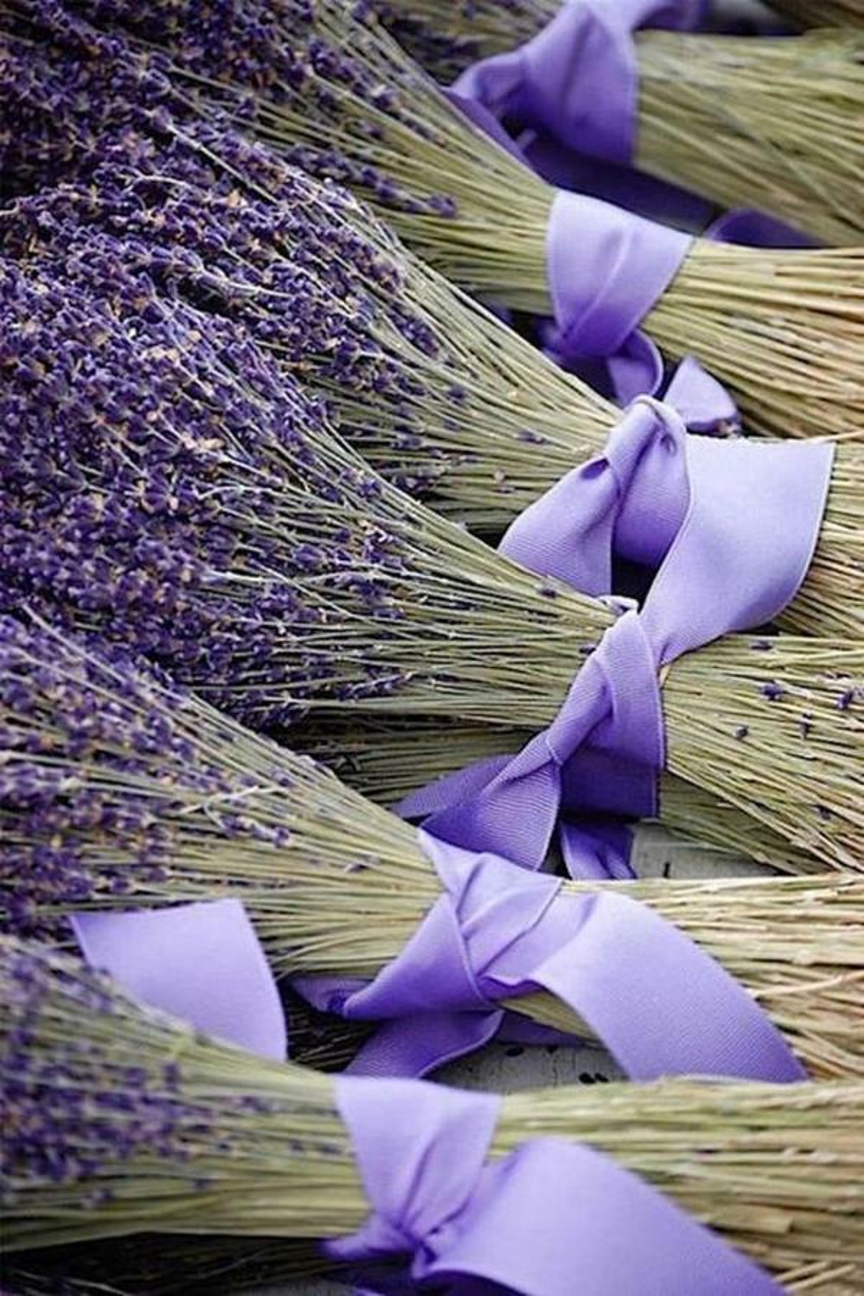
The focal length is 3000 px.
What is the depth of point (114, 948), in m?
0.904
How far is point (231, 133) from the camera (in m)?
1.034
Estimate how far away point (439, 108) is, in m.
1.093
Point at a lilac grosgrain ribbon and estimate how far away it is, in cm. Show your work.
Pixel: (559, 961)
Endpoints: (300, 982), (784, 1038)
Apparent size = √((784 − 300)² + (1038 − 982)²) = 487 px
Real size ≈ 15.0 cm
Distance = focal length × real size / apparent size = 3000 × 15.0 / 487 = 92.4 cm
